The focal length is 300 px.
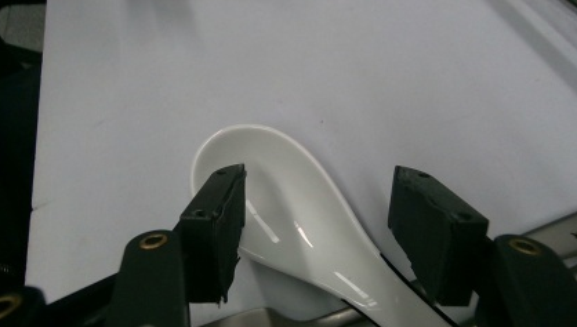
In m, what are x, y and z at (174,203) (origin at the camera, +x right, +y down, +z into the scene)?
(-0.047, 0.016, 0.123)

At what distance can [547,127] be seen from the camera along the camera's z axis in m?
0.118

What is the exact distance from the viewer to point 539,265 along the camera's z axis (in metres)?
0.055

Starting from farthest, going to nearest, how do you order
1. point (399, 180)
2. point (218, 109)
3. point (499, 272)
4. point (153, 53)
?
point (153, 53) → point (218, 109) → point (399, 180) → point (499, 272)

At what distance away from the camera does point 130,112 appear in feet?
0.484

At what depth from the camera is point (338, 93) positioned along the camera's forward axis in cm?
13.7

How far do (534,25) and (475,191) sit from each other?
9.4cm

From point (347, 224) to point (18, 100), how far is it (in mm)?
284

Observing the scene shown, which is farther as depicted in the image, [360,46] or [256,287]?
[360,46]

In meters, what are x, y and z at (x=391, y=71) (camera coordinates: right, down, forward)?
(0.048, -0.043, 0.139)

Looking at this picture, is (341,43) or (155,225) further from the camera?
(341,43)

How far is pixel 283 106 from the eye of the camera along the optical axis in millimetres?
138

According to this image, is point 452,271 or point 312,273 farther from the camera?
point 312,273

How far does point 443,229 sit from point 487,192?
0.193ft

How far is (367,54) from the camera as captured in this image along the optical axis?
0.476 ft

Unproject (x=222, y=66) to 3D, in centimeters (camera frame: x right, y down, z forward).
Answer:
(-3.4, -4.9, 15.3)

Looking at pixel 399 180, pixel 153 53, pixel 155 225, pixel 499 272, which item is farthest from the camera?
pixel 153 53

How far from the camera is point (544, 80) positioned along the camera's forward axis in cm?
12.7

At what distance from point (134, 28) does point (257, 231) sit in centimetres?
15.5

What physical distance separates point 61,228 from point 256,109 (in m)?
0.096

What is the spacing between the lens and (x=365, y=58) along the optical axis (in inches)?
5.68

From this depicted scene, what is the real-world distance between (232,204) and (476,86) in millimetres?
119

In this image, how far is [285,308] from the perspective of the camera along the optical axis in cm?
10.0
